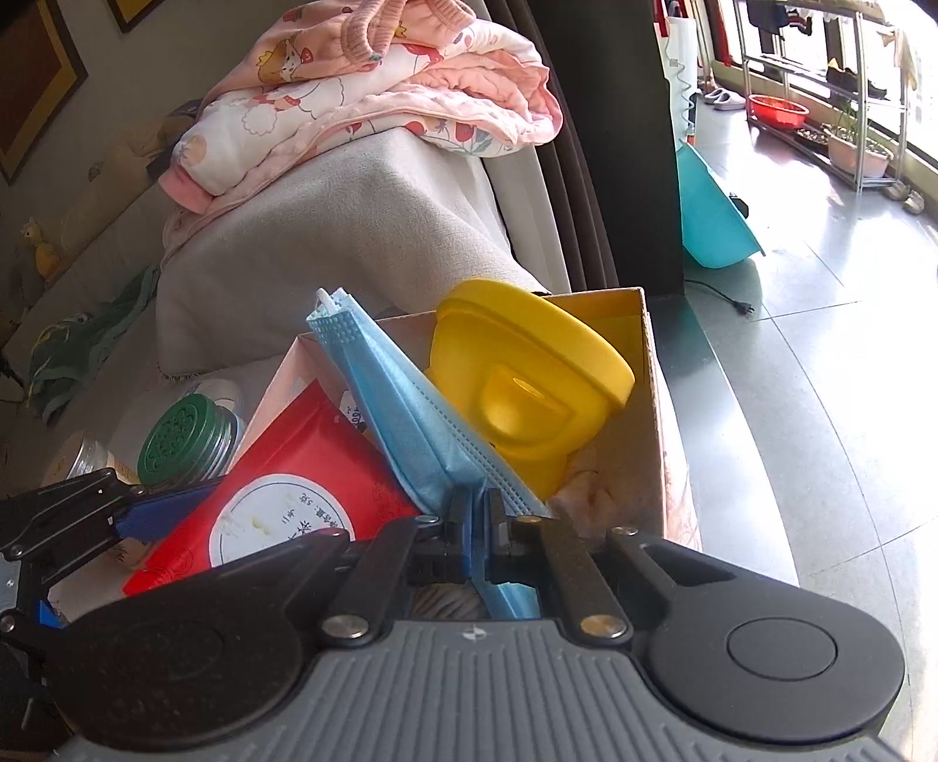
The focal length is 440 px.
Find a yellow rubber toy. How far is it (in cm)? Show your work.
Pixel: (532, 377)
Edge pixels: (439, 305), (593, 436)
Apparent span = √((593 - 439)² + (436 - 305)²) = 202 px
Real span ≈ 7.0 cm
Distance = focal length · real span / apparent span = 440 · 7.0 / 202 = 15.2 cm
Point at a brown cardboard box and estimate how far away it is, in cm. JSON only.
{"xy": [633, 453], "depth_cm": 14.1}
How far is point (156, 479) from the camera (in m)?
0.180
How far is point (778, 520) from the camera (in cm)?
57.3
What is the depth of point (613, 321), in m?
0.183
